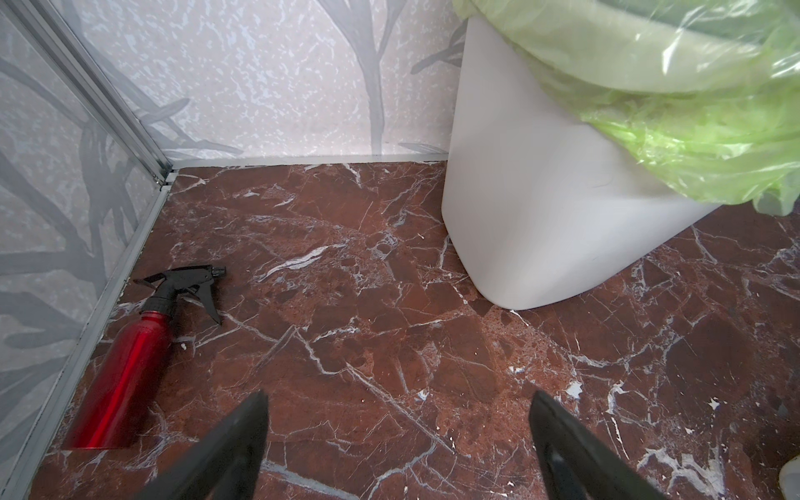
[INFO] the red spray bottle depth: 25.7 centimeters
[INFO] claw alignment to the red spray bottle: 26.1 centimeters left / 15.3 centimeters down
